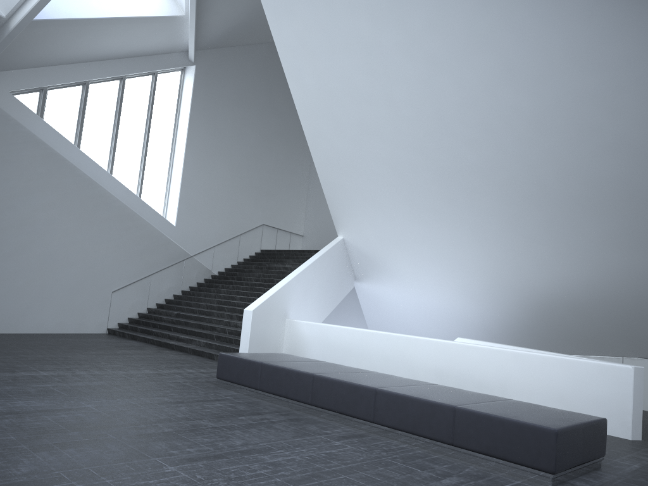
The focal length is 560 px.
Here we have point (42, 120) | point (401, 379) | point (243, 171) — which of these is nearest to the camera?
point (401, 379)

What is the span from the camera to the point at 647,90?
7963 millimetres

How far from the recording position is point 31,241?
14906 millimetres

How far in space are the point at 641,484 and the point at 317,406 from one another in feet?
12.9

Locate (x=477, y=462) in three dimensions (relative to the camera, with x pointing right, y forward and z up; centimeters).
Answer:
(167, 610, -238)

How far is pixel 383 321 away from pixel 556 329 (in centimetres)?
784

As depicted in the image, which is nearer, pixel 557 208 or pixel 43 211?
pixel 557 208

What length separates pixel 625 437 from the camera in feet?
27.7

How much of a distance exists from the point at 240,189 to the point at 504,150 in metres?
13.8

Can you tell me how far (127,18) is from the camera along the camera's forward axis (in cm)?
1523

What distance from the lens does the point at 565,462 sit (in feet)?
18.7

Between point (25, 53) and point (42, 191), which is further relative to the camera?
point (42, 191)

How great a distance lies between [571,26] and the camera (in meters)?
8.09

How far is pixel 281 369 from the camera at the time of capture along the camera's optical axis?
8.42 m

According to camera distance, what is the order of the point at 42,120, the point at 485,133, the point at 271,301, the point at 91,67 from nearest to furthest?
1. the point at 485,133
2. the point at 271,301
3. the point at 42,120
4. the point at 91,67

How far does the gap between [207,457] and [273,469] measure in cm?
67

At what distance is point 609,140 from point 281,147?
57.9 ft

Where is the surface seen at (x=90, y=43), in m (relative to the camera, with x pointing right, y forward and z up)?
(-6.37, 15.29, 5.44)

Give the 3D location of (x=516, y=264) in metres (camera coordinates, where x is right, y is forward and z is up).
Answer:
(4.39, 12.82, -0.50)

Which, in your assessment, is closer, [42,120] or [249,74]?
[42,120]

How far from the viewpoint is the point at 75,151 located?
52.4ft

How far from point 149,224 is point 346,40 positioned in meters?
10.0

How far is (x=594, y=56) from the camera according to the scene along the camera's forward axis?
8.15 m
